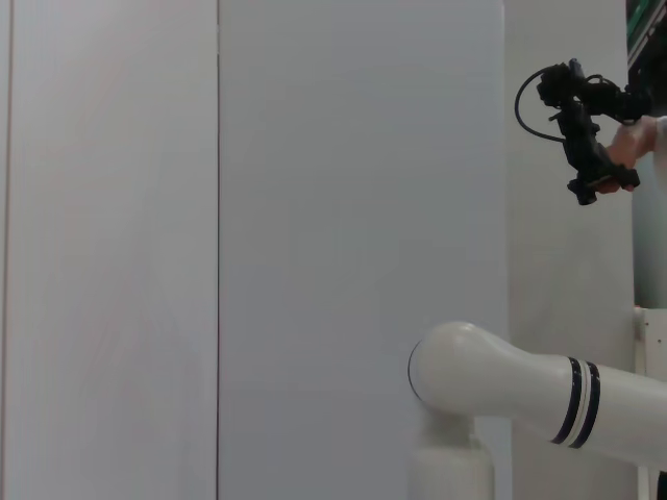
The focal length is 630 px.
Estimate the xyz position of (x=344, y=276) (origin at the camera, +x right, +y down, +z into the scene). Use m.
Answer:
(0.025, 0.032, 0.885)

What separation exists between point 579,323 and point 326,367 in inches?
47.22

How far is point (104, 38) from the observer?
2.168 feet

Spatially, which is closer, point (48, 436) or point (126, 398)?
point (48, 436)

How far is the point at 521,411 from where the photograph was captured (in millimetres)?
583

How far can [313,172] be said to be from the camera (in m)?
0.902

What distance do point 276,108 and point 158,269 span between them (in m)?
0.306

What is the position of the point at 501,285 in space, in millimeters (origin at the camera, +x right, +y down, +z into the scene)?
(231, 43, 839)

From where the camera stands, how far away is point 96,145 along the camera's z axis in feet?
2.102

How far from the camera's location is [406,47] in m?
0.881

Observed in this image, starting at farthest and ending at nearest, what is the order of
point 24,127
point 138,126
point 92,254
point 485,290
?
point 485,290, point 138,126, point 92,254, point 24,127

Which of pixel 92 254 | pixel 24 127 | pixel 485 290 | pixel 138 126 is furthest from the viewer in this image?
pixel 485 290

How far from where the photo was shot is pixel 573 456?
5.865 ft

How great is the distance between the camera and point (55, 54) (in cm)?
58.3

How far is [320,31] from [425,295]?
0.403 meters

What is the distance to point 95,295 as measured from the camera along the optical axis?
63.6 centimetres

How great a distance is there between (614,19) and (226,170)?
143.7 cm

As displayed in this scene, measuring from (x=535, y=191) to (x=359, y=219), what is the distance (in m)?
1.151

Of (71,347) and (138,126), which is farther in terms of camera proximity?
(138,126)

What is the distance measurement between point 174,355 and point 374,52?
49.2cm

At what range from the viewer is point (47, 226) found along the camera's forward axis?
568 millimetres

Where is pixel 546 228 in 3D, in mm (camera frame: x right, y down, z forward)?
(642, -73, 1865)

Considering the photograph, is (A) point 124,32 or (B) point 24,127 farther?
(A) point 124,32
